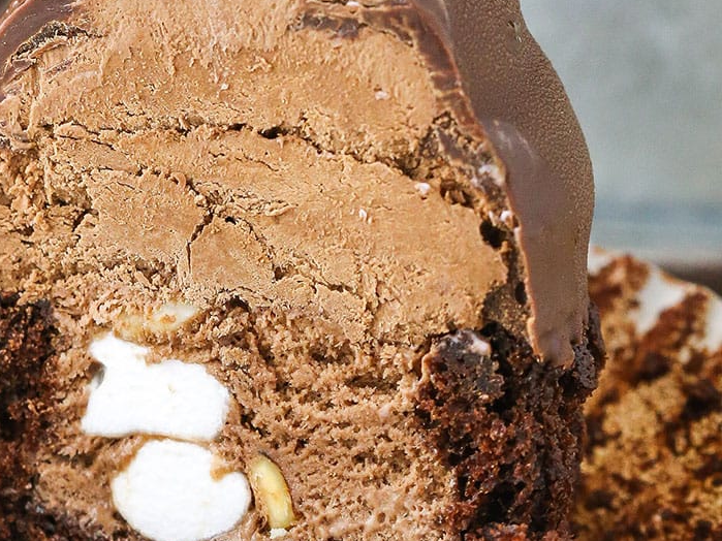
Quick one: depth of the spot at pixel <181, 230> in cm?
32.7 centimeters.
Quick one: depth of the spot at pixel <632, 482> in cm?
34.7 centimeters.
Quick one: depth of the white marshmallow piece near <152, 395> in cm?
33.3 centimeters.
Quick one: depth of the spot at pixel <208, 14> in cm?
31.8 centimeters.
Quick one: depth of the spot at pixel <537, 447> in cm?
32.6 centimeters.
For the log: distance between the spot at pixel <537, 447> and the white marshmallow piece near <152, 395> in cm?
3.9 centimeters.
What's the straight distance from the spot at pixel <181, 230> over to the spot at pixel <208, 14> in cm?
2.3 centimeters.
